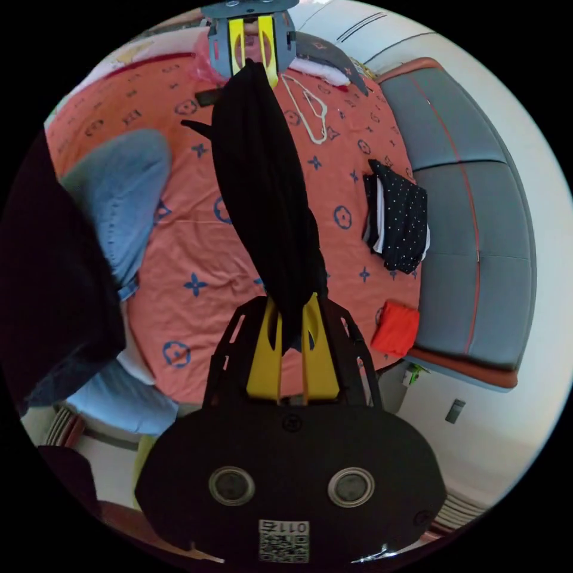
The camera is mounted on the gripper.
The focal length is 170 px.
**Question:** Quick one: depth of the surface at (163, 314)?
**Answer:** 31.9 cm.

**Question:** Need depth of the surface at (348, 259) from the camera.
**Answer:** 49.1 cm.

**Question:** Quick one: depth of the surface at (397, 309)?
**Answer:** 58.3 cm.

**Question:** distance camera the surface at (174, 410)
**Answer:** 37.3 cm.

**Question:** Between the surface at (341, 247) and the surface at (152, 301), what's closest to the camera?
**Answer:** The surface at (152, 301).

